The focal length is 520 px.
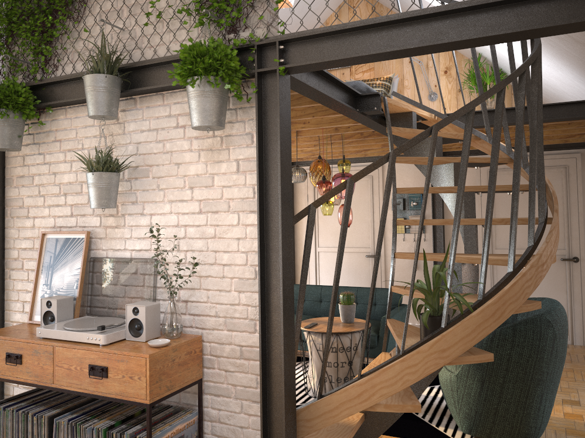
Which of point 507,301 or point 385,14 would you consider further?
point 385,14

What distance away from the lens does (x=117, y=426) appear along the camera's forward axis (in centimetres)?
268

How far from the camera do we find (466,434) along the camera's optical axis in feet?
12.6

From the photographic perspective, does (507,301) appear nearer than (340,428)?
Yes

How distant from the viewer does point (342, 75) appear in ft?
24.5

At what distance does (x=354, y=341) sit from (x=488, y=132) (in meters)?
2.08

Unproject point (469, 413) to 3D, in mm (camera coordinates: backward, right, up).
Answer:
(-3704, 1239, -1364)

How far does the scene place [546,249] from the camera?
9.50ft

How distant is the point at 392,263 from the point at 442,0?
8.06 feet

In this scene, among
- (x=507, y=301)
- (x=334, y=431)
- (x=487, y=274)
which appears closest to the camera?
(x=507, y=301)

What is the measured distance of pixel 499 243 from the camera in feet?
21.8

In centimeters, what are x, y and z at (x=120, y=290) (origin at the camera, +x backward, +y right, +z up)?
(-314, -103, -43)

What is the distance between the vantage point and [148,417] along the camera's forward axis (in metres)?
2.50

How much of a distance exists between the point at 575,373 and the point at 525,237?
1.86 meters

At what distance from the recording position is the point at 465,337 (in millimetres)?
2621

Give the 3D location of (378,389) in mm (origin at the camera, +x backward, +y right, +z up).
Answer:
(-2628, 428, -850)

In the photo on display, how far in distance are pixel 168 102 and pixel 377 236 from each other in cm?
481

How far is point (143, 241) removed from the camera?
3.09 metres

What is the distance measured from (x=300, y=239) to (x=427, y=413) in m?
3.95

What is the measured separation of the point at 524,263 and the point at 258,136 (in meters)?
1.61

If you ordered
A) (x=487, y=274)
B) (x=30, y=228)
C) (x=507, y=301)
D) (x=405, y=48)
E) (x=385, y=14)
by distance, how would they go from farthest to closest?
(x=385, y=14) > (x=487, y=274) > (x=30, y=228) > (x=507, y=301) > (x=405, y=48)

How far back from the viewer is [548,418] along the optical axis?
11.9 feet

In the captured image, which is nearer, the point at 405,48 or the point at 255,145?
the point at 405,48
